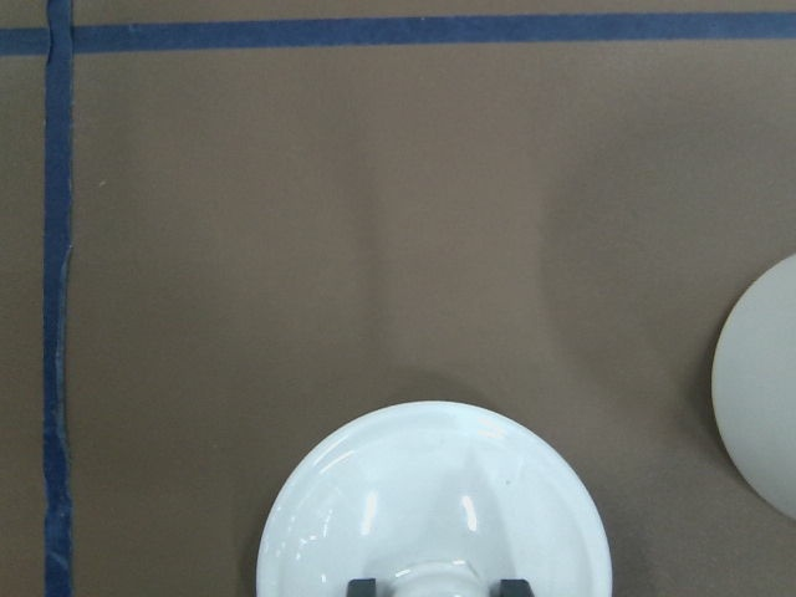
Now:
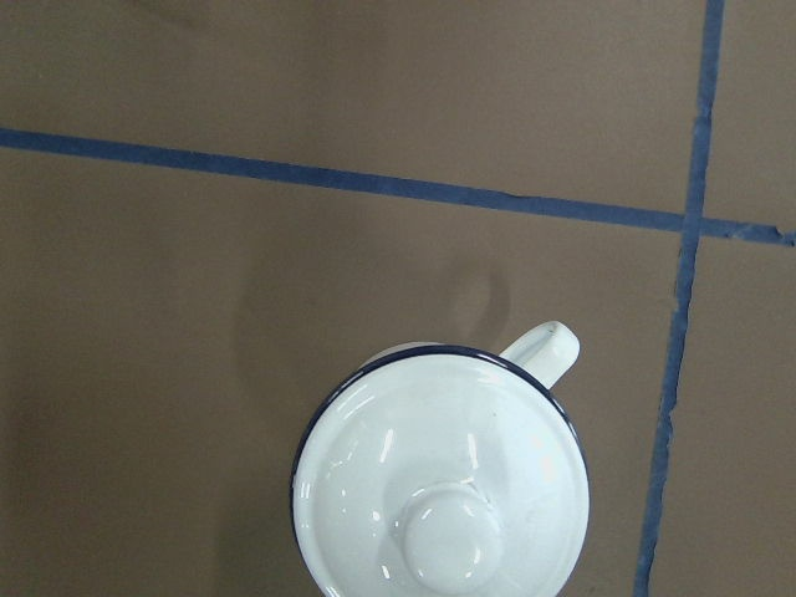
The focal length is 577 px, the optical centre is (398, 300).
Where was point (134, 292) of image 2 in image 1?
[363, 238]
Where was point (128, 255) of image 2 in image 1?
[346, 183]
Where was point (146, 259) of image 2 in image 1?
[373, 184]
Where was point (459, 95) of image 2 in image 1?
out of view
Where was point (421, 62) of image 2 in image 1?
out of view
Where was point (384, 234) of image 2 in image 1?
[725, 95]
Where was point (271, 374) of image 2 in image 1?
[588, 333]
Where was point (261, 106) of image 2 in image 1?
out of view
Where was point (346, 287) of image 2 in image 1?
[681, 183]
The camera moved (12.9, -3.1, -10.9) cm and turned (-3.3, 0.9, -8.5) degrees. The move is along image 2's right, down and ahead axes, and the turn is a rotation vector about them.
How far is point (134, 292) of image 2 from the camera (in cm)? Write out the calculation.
In image 1: (363, 238)
Lens distortion: small
With the camera's turn undone = (363, 238) rotated by (3.3, -0.9, 8.5) degrees = (366, 199)
Shift in x = 366 - 134 = 232 px
Pixels from centre = 366 - 398 = -32 px
Depth = (focal length * move right - pixels from centre * move ahead) / shift = (577 * 12.9 - (-32) * (-10.9)) / 232 = (7443.3 - 348.8) / 232 = 7094.5 / 232 = 30.6 cm
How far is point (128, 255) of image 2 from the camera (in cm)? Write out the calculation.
In image 1: (346, 183)
Lens distortion: small
With the camera's turn undone = (346, 183) rotated by (3.3, -0.9, 8.5) degrees = (357, 141)
Shift in x = 357 - 128 = 229 px
Pixels from centre = 357 - 398 = -41 px
Depth = (focal length * move right - pixels from centre * move ahead) / shift = (577 * 12.9 - (-41) * (-10.9)) / 229 = (7443.3 - 446.9) / 229 = 6996.4 / 229 = 30.6 cm
